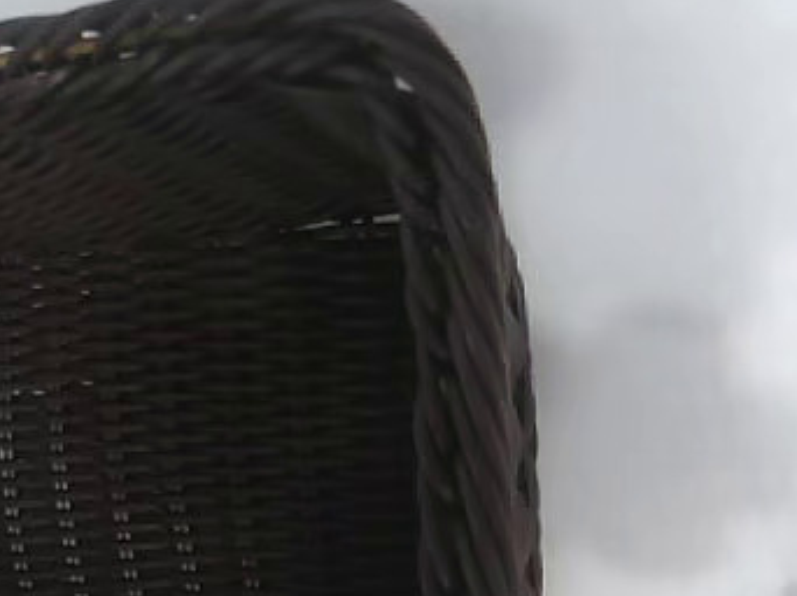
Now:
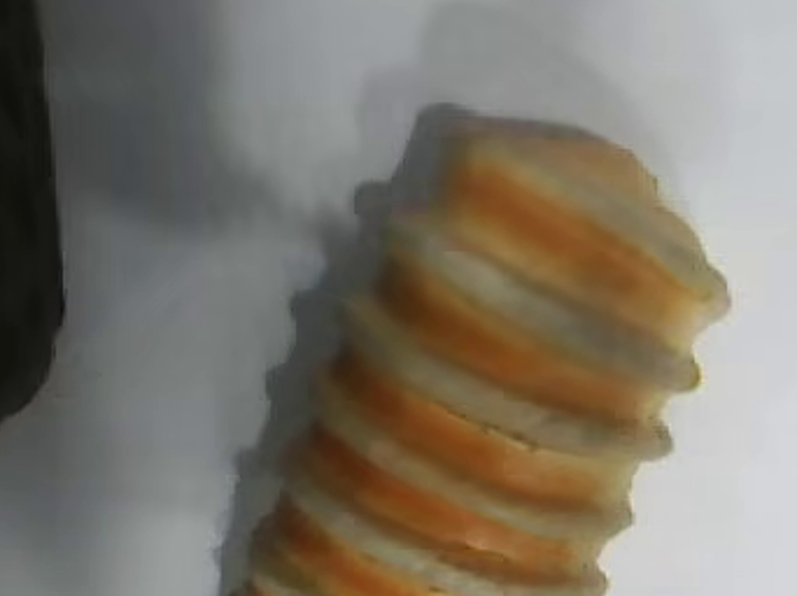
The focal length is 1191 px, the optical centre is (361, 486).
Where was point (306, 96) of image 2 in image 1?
[779, 484]
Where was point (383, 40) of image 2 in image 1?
out of view
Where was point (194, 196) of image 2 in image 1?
[673, 558]
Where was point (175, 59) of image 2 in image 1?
[663, 450]
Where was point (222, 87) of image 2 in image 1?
[703, 473]
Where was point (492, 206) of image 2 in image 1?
out of view
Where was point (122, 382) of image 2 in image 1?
out of view
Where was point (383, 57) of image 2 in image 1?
out of view
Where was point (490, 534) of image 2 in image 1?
out of view
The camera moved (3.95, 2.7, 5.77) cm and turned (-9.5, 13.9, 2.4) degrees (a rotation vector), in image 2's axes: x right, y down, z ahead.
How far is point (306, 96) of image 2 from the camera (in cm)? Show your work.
In image 1: (779, 484)
Lens distortion: small
Without the rotation = (779, 484) rotated by (9.5, -13.9, -2.4) degrees = (473, 278)
Disparity in y = 278 - 96 = 182 px
Pixels from centre = 278 - 486 = -208 px
Depth = (focal length * move down - pixels from centre * move ahead) / disparity = (1191 * 2.7 - (-208) * 5.77) / 182 = (3215.7 - (-1200.16)) / 182 = 4415.86 / 182 = 24.3 cm
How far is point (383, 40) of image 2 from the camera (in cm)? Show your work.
In image 1: out of view, so can't triangulate
Depth by eye ~ 24.1 cm
